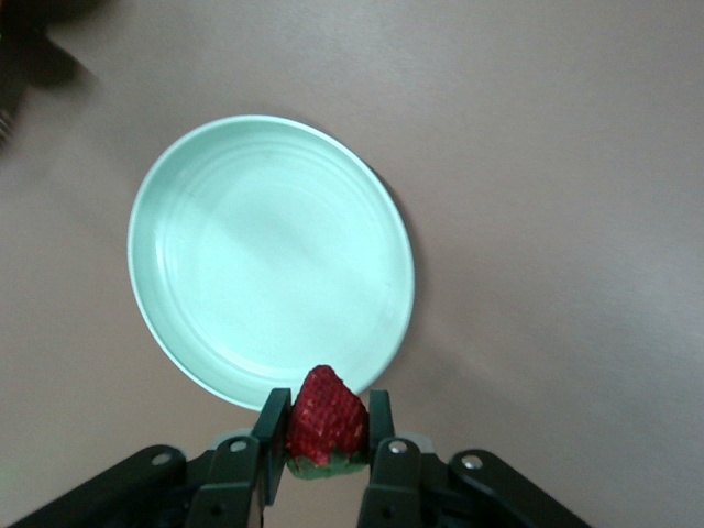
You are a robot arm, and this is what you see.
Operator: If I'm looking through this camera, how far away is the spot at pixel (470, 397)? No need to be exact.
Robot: ~0.29 m.
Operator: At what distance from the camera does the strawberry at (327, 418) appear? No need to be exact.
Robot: ~0.14 m.
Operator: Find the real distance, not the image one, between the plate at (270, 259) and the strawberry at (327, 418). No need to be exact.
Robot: ~0.18 m.
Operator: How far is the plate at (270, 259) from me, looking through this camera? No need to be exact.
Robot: ~0.30 m.
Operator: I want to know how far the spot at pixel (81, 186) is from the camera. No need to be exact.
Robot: ~0.32 m.
